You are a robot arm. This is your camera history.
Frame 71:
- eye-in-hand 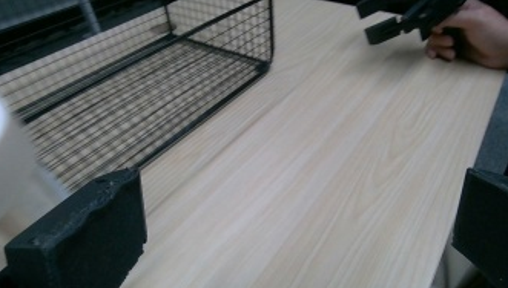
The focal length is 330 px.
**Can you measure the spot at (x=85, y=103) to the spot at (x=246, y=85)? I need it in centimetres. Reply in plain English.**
20.6 cm

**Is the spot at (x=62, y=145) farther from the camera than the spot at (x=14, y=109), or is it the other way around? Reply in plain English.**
The spot at (x=14, y=109).

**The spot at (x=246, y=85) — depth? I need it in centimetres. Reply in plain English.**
I'd say 43.2 cm.

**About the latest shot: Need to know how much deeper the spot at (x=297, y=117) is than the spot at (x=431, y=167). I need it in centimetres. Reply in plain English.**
7.6 cm behind.

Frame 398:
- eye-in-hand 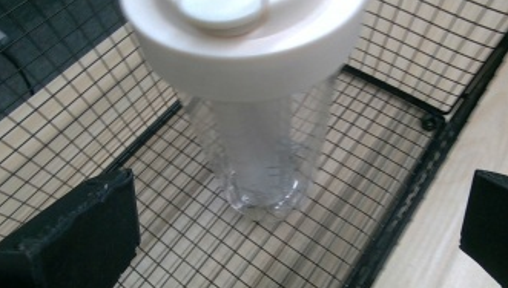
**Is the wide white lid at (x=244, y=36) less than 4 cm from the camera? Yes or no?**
No.

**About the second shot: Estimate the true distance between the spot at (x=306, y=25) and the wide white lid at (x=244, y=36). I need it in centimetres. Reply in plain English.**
About 1.8 cm, straight-line.

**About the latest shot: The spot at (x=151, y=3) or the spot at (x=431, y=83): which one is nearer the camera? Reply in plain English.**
It's the spot at (x=151, y=3).

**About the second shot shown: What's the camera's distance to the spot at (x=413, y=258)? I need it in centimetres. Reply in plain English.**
Somewhere near 23.0 cm.

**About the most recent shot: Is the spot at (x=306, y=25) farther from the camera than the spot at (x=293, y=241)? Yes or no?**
No.

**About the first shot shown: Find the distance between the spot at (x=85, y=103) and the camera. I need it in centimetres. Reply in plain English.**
Estimated at 43.5 cm.

